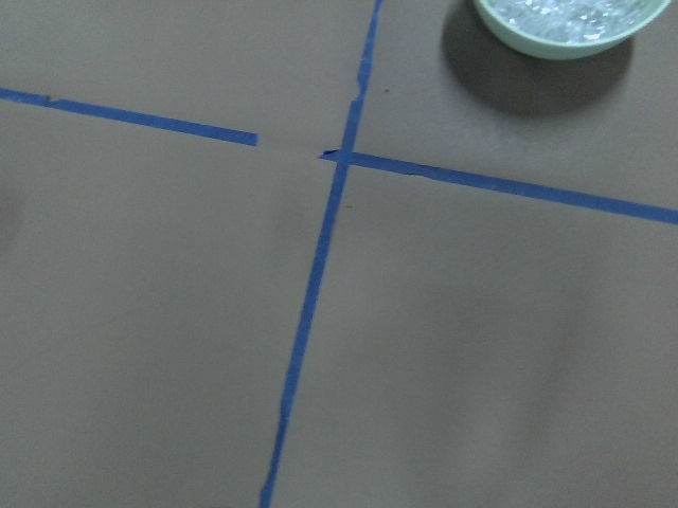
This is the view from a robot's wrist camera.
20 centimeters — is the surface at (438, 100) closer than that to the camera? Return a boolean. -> false
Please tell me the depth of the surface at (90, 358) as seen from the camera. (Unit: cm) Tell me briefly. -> The surface at (90, 358) sits 38.9 centimeters from the camera.
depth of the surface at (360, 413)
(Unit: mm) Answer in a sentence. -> The camera is separated from the surface at (360, 413) by 351 millimeters.
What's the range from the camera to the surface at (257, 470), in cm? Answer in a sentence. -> The camera is separated from the surface at (257, 470) by 35.9 centimeters.
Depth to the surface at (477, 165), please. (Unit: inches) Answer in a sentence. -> Relative to the camera, the surface at (477, 165) sits at a depth of 14.1 inches.
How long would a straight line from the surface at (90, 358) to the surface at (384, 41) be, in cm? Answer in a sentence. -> In the real scene, the surface at (90, 358) and the surface at (384, 41) are separated by 33.9 centimeters, point to point.
